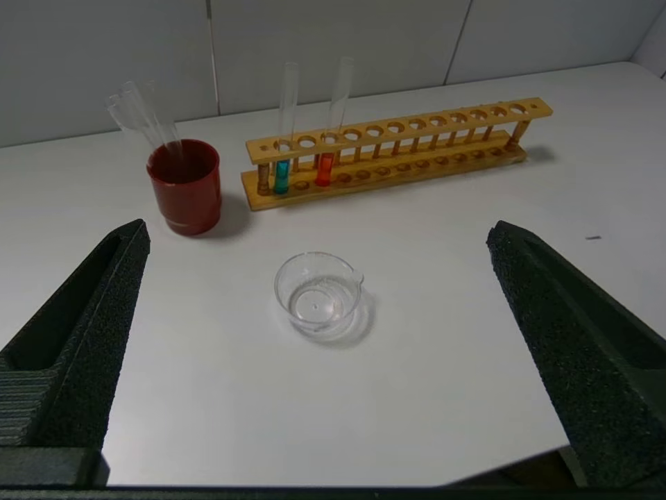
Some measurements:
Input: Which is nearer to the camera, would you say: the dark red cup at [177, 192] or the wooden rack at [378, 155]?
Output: The dark red cup
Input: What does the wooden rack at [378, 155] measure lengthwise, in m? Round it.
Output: 0.40 m
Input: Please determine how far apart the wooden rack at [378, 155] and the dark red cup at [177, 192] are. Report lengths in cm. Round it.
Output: 28 cm
